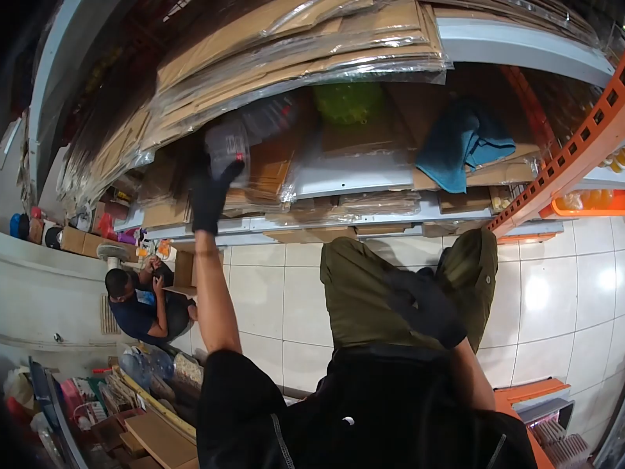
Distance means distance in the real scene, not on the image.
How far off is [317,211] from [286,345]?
0.81m

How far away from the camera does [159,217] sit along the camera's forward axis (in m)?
0.73

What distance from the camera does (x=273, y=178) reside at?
539 mm

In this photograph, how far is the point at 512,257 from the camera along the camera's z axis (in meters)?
0.81

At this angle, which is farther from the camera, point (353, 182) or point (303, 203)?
point (303, 203)

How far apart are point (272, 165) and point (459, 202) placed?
49.5 cm

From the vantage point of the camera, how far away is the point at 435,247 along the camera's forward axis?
975 millimetres

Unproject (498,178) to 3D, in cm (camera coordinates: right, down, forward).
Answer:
(35.1, -10.9, 34.9)

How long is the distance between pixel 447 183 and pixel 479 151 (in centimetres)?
10.2

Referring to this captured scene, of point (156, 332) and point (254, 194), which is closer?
point (254, 194)

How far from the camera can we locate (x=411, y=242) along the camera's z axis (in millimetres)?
1021

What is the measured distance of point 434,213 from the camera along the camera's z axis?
65.3cm

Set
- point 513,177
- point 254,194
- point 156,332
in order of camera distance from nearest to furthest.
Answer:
point 513,177, point 254,194, point 156,332

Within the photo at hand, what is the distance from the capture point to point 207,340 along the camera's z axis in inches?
14.53

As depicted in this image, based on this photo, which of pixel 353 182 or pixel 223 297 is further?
pixel 353 182

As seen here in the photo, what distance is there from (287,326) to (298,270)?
30.9 centimetres

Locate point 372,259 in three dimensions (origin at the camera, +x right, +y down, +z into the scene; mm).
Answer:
(185, 77, 721)

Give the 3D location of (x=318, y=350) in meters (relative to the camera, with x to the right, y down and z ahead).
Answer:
(0.020, 0.581, 1.103)

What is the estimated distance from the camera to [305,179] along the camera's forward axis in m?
0.55

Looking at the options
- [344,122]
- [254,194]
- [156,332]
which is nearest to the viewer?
[344,122]

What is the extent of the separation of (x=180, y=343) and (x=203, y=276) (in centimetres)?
198.8

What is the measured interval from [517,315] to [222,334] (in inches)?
46.19

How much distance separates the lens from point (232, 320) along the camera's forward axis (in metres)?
0.41
